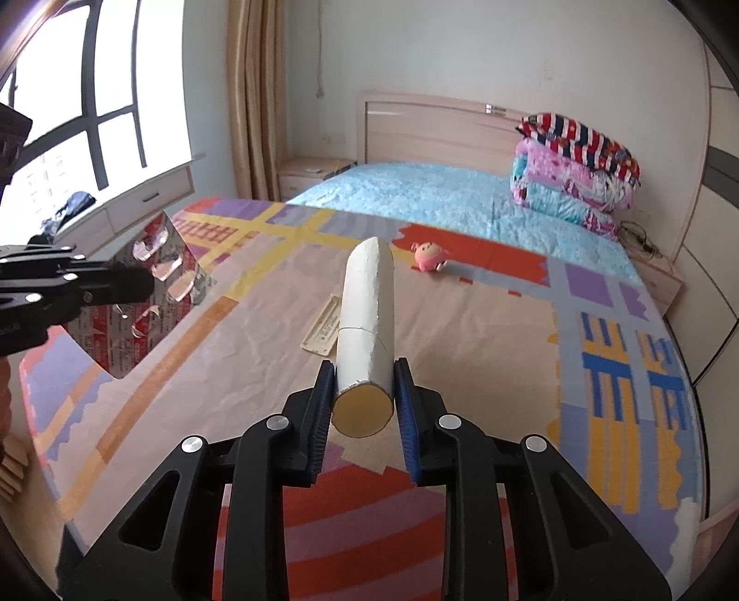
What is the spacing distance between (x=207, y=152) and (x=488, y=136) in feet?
5.521

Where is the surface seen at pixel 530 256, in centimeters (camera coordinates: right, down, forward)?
(19.3, -5.4, 29.8)

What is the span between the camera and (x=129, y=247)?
104 millimetres

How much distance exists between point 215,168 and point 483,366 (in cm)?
182.0

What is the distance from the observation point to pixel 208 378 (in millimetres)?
186

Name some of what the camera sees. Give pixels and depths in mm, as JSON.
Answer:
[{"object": "small pink toy", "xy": [427, 256], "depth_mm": 265}, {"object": "white cardboard tube", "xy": [367, 305], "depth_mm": 124}, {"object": "blister pack", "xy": [163, 316], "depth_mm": 130}, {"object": "flat cream paper strip", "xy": [323, 328], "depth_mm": 224}, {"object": "nightstand", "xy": [309, 173], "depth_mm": 1638}, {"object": "patterned blanket", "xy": [462, 333], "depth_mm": 217}]

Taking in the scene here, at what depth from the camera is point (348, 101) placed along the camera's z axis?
1605 millimetres

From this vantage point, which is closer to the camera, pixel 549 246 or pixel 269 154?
pixel 549 246

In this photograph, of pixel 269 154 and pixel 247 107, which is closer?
pixel 247 107

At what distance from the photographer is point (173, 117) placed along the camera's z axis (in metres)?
1.140

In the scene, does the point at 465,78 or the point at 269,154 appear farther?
the point at 269,154

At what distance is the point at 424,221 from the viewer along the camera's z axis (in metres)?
0.956

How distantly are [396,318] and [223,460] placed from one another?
18.2cm

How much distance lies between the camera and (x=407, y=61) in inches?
50.50

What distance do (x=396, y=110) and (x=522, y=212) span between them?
3.453 ft

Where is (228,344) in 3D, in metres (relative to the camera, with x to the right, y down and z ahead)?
(-0.115, 0.035, 0.211)

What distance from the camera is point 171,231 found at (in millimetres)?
122

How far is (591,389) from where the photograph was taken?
0.542 feet
